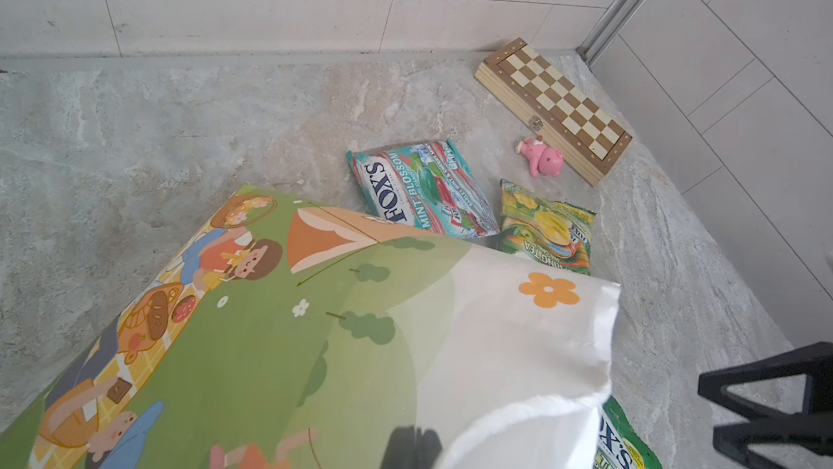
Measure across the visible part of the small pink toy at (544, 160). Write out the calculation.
Physical size ≈ 6.3 cm
Opposite edges: (529, 137), (554, 176)
Apparent size = √((554 − 529)² + (176 − 137)²) = 46 px
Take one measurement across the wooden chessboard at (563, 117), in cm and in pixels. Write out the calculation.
Physical size ≈ 24.1 cm
Opposite edges: (491, 56), (615, 161)
Apparent size = √((615 − 491)² + (161 − 56)²) = 162 px
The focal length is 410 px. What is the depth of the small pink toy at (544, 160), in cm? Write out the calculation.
Depth = focal length × physical size ÷ apparent size = 410 × 6.3 ÷ 46 = 56.2 cm
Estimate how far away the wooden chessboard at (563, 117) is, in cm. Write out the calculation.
Depth = focal length × physical size ÷ apparent size = 410 × 24.1 ÷ 162 = 61.0 cm
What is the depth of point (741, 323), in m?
0.566
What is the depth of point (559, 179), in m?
0.589
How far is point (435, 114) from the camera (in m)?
0.568
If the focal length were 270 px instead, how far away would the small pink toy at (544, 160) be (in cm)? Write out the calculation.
Depth = focal length × physical size ÷ apparent size = 270 × 6.3 ÷ 46 = 37.0 cm
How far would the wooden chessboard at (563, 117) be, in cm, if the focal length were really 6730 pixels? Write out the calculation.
Depth = focal length × physical size ÷ apparent size = 6730 × 24.1 ÷ 162 = 1001.2 cm
